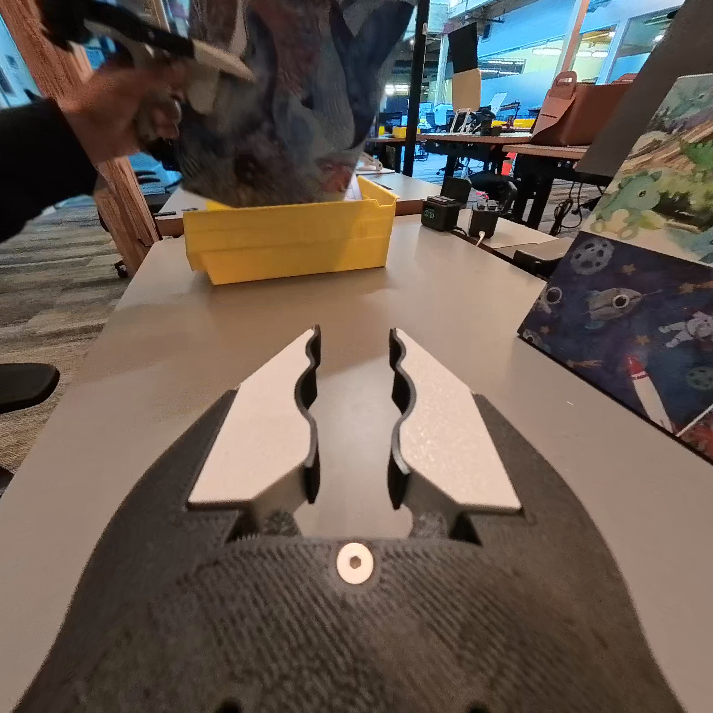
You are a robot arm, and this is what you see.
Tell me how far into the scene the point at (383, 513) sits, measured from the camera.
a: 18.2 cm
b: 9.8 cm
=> a
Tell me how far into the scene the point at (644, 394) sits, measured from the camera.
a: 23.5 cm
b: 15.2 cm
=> a
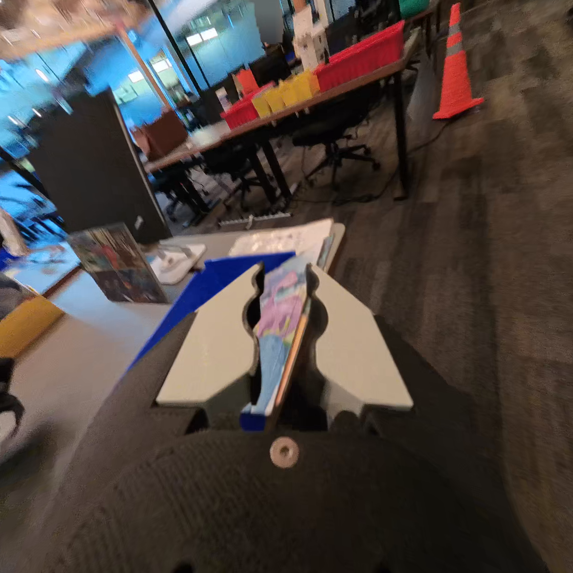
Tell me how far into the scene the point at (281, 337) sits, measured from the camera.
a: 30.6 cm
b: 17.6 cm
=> a
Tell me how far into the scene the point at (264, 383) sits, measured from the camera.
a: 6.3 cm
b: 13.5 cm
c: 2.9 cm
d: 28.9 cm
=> d
